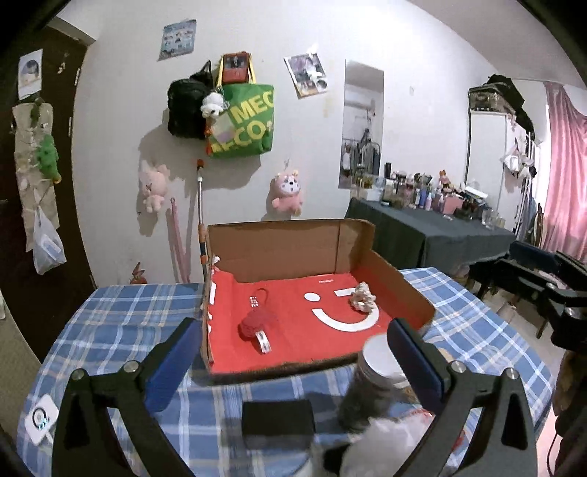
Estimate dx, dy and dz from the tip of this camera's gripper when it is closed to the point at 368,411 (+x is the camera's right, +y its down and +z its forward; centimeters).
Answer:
(7.5, 12.3, 4.7)

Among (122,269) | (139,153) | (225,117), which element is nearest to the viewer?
(225,117)

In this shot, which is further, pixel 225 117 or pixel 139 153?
pixel 139 153

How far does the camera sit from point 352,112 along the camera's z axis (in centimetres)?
116.0

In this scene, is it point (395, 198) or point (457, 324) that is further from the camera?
point (395, 198)

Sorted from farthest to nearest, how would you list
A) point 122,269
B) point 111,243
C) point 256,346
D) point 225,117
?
point 122,269, point 111,243, point 225,117, point 256,346

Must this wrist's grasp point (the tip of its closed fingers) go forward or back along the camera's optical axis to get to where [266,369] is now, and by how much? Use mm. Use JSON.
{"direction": "forward", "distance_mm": 120}

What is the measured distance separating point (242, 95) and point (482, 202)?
1729mm

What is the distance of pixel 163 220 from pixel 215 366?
1180mm

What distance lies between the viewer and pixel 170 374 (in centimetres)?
6.9

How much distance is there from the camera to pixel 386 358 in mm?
171

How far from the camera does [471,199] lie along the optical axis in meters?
1.244

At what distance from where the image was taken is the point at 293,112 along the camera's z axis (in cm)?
109.3

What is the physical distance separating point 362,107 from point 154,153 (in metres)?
1.276

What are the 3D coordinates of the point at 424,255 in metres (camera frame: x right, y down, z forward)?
(0.540, 0.001, 0.825)

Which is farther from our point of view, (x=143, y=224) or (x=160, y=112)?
(x=143, y=224)

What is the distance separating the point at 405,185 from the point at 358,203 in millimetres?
313

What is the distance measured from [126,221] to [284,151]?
3.450 feet

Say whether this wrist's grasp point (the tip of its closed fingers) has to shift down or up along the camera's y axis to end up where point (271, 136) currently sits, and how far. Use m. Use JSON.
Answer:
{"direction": "up", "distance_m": 0.613}

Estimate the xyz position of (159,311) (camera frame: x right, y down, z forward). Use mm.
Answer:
(-268, 112, 379)

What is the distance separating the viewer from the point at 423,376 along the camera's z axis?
6.6 cm

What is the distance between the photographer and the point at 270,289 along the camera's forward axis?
477mm

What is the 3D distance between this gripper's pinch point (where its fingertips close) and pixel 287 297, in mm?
327

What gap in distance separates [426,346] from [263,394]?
24.0cm

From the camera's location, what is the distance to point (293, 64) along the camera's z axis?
95.3 cm

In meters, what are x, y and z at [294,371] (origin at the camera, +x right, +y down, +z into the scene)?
(0.000, 0.152, 0.268)

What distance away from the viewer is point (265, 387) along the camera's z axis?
253mm
